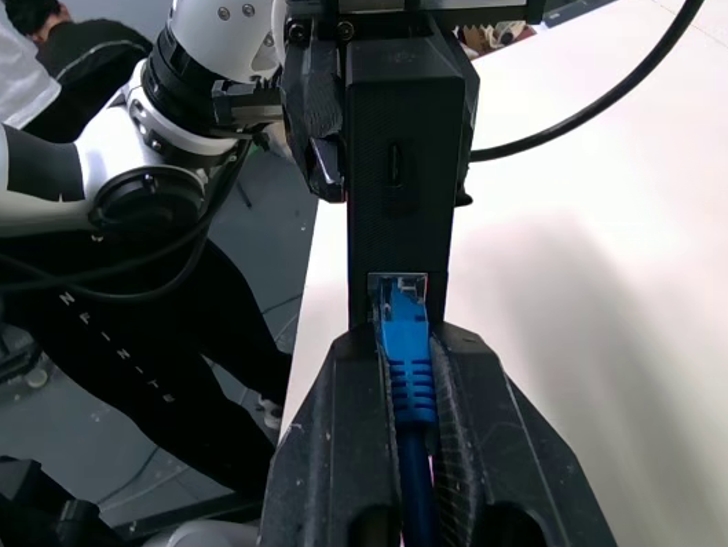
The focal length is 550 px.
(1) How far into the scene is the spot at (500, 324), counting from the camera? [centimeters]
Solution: 34.5 centimeters
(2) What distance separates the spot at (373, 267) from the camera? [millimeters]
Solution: 102 millimeters
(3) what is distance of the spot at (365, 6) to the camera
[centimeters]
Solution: 13.7 centimeters
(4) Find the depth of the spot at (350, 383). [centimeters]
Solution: 7.1 centimeters
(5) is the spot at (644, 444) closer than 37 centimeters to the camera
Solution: yes
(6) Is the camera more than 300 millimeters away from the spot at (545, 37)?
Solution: yes
